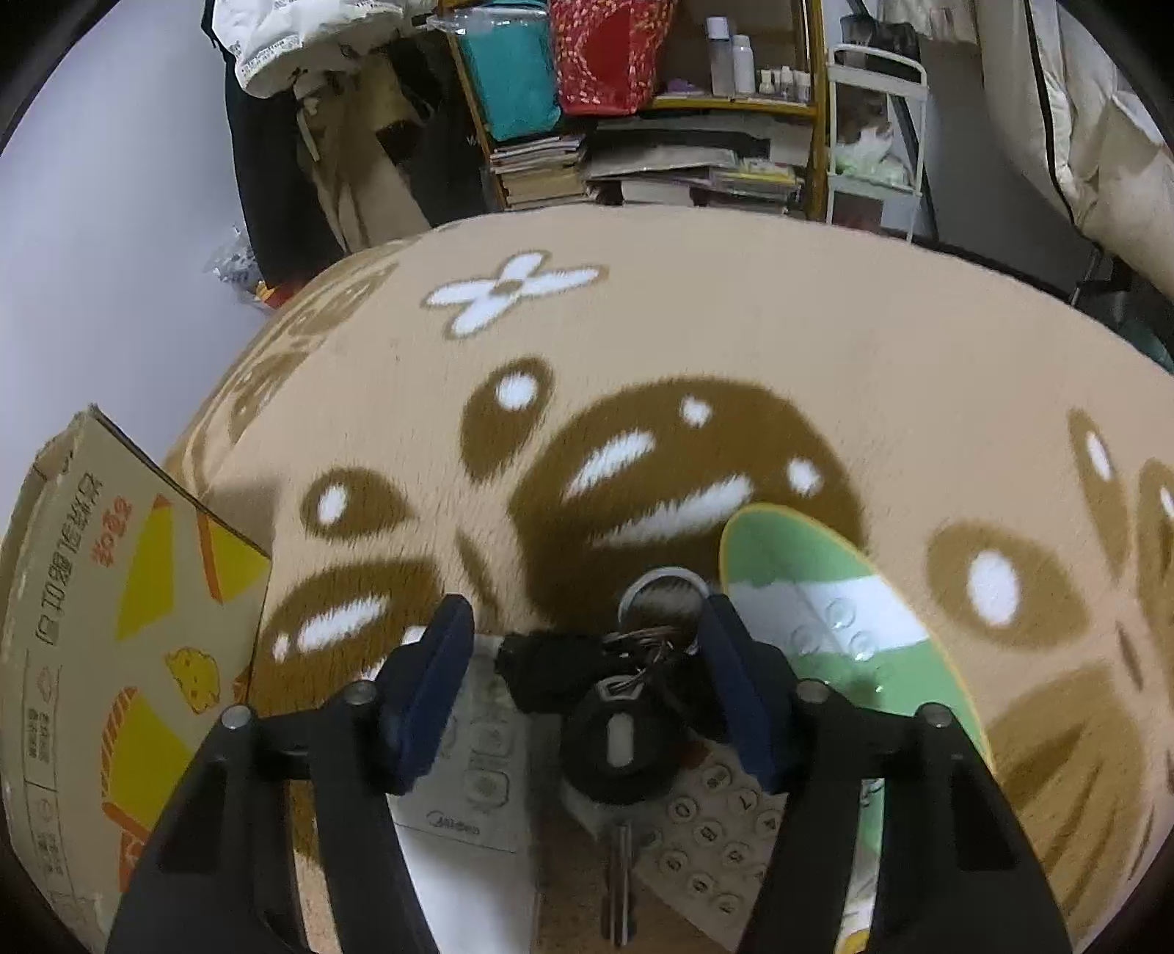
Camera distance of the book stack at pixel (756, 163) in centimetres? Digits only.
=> 70.4
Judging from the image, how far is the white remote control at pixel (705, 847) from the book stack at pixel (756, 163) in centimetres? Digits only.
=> 102.4
